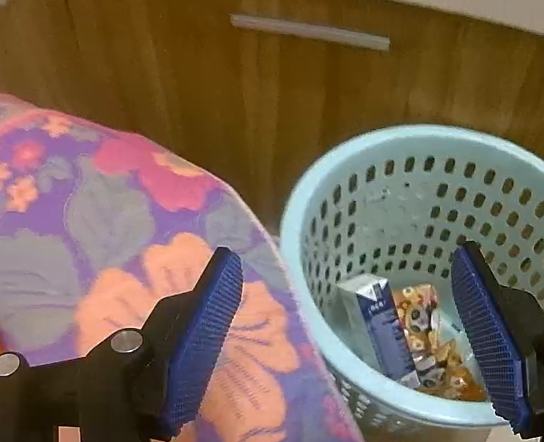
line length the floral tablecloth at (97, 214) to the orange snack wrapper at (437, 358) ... 36.0cm
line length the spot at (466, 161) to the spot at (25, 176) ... 37.4cm
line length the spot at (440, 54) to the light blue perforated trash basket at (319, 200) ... 16.2cm
